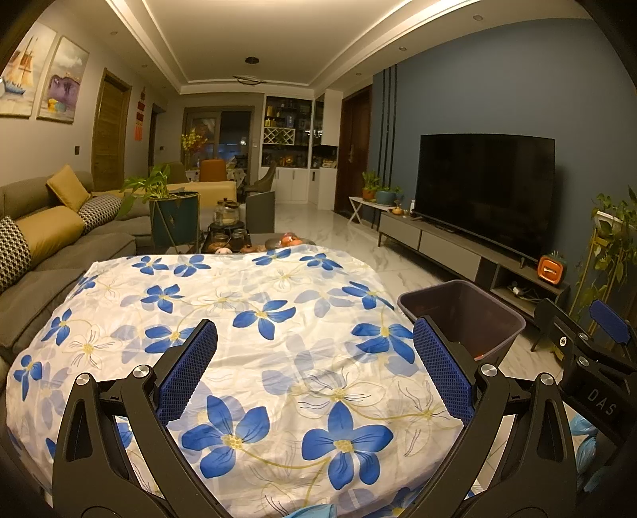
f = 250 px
depth from camera for the spot at [294, 109]
(Unit: metres) Just the number. 4.48
depth from camera for the spot at [255, 97]
(Unit: metres) Just the number. 4.18
depth from camera for the spot at [460, 423]
(Unit: metres) Just the number. 0.21
depth from camera for the spot at [134, 363]
(Unit: metres) Just the number. 0.23
depth from camera for the spot at [330, 177]
(Unit: metres) Just the number. 4.58
